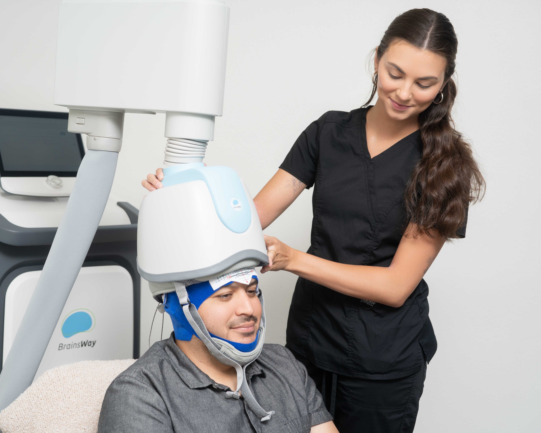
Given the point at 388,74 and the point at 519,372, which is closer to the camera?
the point at 388,74

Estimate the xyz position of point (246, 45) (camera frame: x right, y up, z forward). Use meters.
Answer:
(-0.11, 0.80, 2.35)

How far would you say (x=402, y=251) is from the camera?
1395mm

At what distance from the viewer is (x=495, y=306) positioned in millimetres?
2432

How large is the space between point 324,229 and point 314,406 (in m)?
0.50

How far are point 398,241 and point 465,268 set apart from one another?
109 centimetres

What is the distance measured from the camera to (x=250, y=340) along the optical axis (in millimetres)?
1176

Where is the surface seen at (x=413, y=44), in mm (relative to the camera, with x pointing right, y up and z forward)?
(367, 442, 1299)

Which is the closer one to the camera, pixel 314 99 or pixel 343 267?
pixel 343 267

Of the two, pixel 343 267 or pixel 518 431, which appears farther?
pixel 518 431

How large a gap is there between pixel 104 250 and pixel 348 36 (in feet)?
4.77

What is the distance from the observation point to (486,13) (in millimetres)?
2221

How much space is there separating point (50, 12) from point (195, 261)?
64.5 inches

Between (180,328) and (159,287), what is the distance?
4.8 inches

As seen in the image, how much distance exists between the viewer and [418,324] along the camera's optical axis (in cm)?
151

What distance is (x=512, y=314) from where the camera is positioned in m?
2.43

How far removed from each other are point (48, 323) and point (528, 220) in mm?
2089

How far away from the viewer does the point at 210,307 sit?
1.15 metres

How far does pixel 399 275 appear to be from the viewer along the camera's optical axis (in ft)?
4.55

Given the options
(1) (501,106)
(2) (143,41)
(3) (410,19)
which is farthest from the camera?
(1) (501,106)

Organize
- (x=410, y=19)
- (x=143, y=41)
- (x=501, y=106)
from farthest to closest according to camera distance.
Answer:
(x=501, y=106) > (x=410, y=19) > (x=143, y=41)

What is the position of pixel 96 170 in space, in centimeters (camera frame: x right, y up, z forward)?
(-40, 10, 114)

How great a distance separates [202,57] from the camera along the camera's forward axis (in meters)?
1.03
